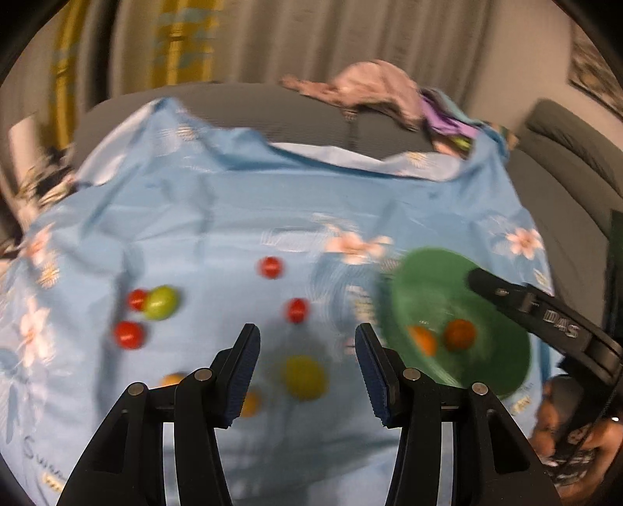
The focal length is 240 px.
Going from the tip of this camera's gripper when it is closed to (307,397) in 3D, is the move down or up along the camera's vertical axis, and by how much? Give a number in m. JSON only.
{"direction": "down", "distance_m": 0.076}

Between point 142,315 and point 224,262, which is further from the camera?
point 224,262

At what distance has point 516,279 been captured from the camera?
42.2 centimetres

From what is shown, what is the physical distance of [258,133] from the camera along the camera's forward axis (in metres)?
0.450

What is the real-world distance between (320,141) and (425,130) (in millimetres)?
342

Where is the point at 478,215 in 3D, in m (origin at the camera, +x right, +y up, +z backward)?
(0.483, 0.147, -0.554)

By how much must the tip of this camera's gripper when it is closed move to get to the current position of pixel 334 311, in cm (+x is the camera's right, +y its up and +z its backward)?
(2.8, -1.6, -13.7)

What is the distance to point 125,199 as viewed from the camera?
34.2 cm

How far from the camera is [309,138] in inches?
20.31

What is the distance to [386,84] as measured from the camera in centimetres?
47.3

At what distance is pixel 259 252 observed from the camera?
0.303 meters

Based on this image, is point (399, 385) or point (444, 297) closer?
point (399, 385)

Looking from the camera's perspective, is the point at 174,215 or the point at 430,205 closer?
the point at 174,215

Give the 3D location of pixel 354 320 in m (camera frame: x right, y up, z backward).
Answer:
(0.046, -0.056, -0.243)

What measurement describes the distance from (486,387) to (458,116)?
71.5 centimetres

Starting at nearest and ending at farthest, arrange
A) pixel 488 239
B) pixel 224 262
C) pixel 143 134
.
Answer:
pixel 224 262, pixel 143 134, pixel 488 239

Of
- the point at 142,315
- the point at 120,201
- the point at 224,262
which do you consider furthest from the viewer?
the point at 120,201

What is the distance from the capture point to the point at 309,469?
0.141 metres

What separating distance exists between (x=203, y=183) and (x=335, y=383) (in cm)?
40.7

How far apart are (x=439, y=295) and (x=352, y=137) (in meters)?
0.455

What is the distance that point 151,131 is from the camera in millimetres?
376

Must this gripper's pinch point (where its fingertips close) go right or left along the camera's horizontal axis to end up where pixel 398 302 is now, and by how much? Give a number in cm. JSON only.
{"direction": "right", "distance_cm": 7.8}

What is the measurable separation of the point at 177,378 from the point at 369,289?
9.10 inches

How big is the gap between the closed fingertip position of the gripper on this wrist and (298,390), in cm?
8.7

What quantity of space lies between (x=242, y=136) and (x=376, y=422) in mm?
534

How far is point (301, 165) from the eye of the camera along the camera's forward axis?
53.4 centimetres

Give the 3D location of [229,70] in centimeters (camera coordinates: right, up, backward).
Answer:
(-31.2, 75.5, -65.4)
